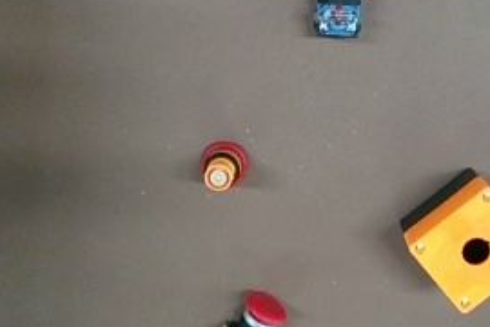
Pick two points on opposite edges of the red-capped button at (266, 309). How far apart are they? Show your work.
True span ≈ 3.7 cm
Edges: (247, 297), (285, 322)
Span in pixels = sqrt((285 - 247)^2 + (322 - 297)^2) = 45 px
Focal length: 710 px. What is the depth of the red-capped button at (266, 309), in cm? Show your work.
Depth = focal length * true span / span in pixels = 710 * 3.7 / 45 = 58.4 cm
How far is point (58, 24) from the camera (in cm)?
55.7
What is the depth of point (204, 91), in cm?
56.8
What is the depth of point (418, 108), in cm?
57.4
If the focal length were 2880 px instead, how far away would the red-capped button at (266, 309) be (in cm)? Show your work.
Depth = focal length * true span / span in pixels = 2880 * 3.7 / 45 = 236.8 cm
